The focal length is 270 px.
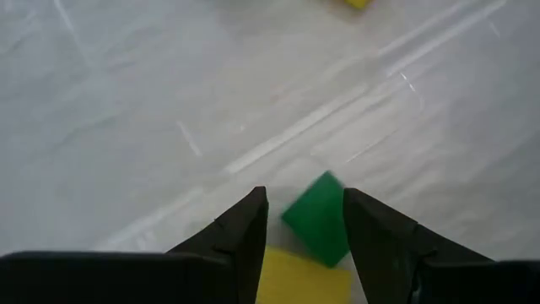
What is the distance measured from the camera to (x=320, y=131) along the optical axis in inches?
6.26

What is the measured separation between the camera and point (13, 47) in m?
0.170

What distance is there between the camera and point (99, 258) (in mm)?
35

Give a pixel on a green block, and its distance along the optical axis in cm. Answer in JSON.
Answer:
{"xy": [314, 217], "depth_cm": 11.8}

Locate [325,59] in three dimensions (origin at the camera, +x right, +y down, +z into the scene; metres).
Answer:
(0.033, -0.059, 0.168)

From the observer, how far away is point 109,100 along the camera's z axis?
0.163 meters

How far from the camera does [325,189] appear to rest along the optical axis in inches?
4.80

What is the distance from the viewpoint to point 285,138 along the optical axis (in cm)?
15.8

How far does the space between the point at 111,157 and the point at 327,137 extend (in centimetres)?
12.5

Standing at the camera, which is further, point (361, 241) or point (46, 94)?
point (46, 94)

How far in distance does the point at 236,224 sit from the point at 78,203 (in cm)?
12.5

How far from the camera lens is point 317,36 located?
0.561 ft

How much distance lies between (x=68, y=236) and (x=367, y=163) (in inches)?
6.68

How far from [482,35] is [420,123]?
7.4 cm

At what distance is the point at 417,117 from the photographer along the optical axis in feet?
0.527

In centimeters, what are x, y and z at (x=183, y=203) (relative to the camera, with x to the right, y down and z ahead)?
(-4.9, 2.7, 15.1)

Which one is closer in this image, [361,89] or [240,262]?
[240,262]

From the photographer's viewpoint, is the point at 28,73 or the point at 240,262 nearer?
the point at 240,262
